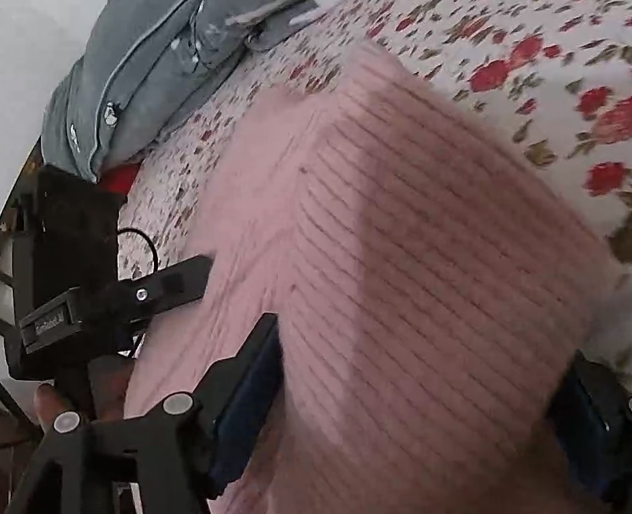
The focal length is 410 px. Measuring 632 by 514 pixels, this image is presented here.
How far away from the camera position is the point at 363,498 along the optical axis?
0.081 meters

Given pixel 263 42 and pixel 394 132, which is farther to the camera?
pixel 263 42

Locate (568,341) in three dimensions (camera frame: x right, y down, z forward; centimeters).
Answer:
(5.4, 2.0, 7.7)

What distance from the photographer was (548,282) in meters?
0.078

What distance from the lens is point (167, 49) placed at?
2.094 ft

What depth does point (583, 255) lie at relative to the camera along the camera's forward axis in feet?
0.256

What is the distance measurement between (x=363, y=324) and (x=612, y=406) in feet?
0.181

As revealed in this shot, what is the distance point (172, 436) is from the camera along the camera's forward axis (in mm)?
74

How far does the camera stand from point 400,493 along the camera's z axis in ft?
0.257

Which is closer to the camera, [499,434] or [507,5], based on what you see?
[499,434]

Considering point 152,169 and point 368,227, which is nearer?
point 368,227

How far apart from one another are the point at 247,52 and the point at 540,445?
2.471 feet

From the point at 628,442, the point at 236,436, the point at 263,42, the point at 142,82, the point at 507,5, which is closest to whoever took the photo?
the point at 628,442

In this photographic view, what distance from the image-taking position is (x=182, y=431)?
0.077 metres

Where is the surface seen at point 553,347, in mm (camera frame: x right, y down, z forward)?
(49, 21, 77)

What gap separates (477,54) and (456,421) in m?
0.189

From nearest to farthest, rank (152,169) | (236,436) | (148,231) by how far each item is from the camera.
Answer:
1. (236,436)
2. (148,231)
3. (152,169)

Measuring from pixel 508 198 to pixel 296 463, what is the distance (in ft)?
0.262

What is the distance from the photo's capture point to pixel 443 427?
0.078 m

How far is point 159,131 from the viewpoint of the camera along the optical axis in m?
0.892

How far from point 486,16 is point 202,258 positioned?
0.689ft

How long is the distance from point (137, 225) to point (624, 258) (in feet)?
2.578

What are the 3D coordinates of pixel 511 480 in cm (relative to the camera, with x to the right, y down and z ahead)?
(4.4, 5.6, 8.2)
